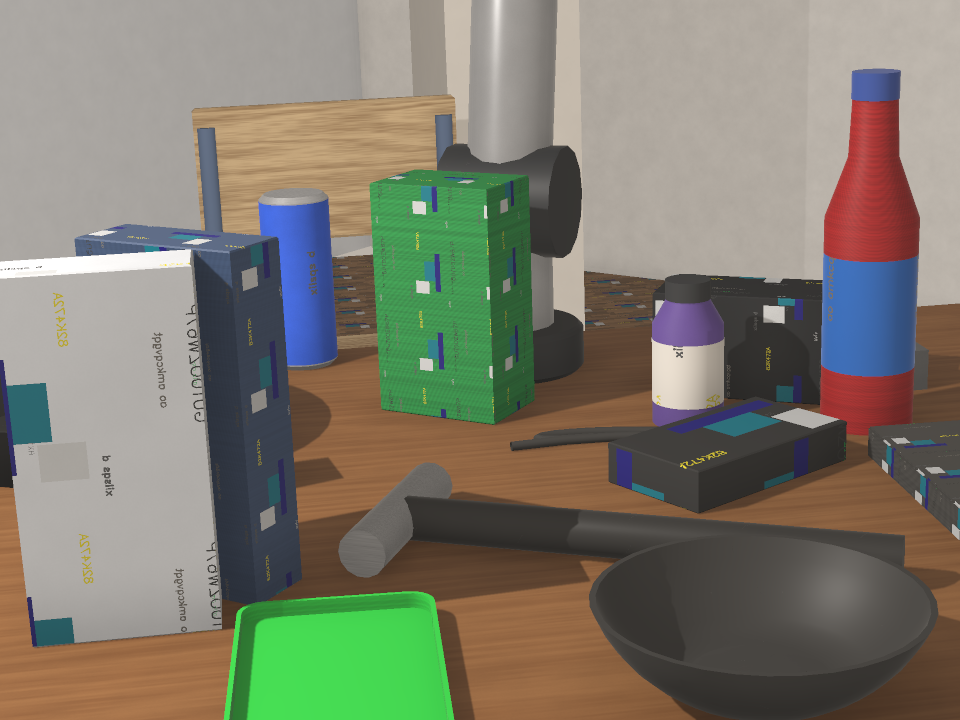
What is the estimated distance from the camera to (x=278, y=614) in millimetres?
815

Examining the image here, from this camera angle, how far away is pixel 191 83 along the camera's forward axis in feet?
16.190

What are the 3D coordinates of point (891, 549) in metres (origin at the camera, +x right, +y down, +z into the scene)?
(0.207, 0.095, 0.823)

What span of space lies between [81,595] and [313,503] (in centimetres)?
20.8

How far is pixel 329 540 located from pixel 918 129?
12.659 ft

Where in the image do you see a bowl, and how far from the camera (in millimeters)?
(763, 622), 776 millimeters

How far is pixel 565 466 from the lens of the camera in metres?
1.025

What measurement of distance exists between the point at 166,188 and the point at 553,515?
418.9cm

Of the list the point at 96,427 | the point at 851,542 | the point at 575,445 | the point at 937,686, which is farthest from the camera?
the point at 575,445

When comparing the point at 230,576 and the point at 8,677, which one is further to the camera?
the point at 230,576

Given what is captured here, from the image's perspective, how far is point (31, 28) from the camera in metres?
4.427

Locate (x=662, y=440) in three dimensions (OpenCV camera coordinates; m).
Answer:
(0.110, 0.048, 0.986)

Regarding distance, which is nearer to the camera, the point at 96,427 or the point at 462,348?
the point at 96,427

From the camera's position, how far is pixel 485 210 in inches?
42.14

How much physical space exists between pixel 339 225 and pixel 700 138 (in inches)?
95.44

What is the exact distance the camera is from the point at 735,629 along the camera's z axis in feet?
2.541

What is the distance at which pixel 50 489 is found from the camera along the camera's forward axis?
0.777 meters

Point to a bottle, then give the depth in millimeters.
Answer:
(870, 268), 1032 millimeters

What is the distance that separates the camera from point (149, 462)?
2.563 ft
